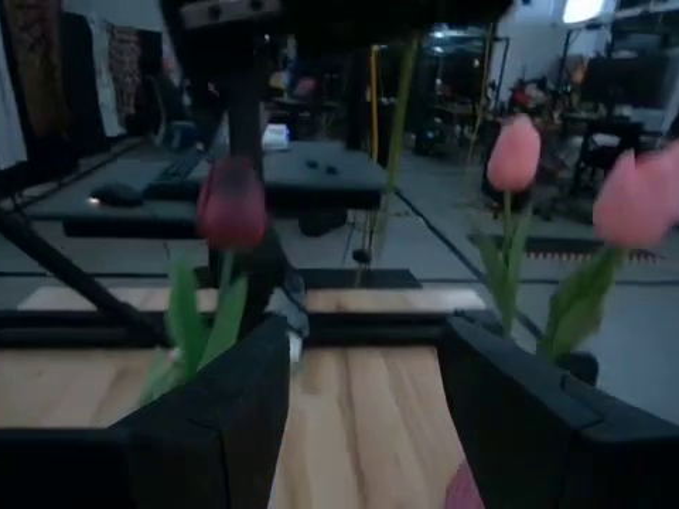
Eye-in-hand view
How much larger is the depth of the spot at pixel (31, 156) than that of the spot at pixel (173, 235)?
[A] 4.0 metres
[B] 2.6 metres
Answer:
B
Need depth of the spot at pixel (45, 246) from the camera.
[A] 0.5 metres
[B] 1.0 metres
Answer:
A
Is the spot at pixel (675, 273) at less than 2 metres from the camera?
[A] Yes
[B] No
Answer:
B
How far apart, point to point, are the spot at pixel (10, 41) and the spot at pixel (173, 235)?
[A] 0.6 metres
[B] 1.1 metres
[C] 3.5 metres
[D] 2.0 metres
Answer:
C
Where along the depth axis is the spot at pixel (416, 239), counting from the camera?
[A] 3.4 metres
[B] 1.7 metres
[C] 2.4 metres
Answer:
A
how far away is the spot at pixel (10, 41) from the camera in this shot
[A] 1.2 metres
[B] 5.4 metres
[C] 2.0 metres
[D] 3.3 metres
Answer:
D
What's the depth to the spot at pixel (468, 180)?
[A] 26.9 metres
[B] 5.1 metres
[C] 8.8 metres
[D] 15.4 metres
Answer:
B
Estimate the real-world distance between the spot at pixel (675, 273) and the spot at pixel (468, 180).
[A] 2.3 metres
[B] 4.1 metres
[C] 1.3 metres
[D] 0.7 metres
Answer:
A
